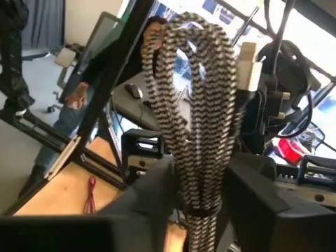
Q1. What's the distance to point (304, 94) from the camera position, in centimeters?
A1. I'd estimate 22.4 centimeters.

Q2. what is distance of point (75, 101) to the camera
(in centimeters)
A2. It's roughly 161.2 centimeters from the lens.

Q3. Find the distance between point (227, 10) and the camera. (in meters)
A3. About 3.243 meters.

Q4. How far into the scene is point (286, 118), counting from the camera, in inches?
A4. It's 9.1 inches away.

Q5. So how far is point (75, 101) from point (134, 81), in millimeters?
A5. I get 511 millimeters.

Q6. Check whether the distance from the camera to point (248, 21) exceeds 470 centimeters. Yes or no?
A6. No

